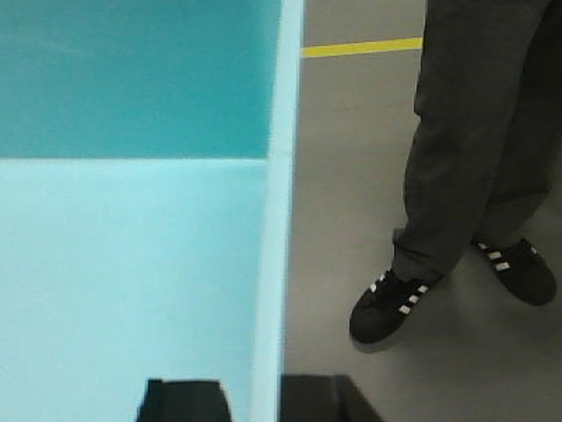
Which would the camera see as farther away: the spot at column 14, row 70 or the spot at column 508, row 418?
The spot at column 508, row 418 is more distant.
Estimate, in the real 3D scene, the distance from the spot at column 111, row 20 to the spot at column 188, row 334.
It comes to 113 mm.
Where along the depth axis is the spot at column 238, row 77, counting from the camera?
258 mm.
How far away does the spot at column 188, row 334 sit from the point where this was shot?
About 231 mm from the camera.
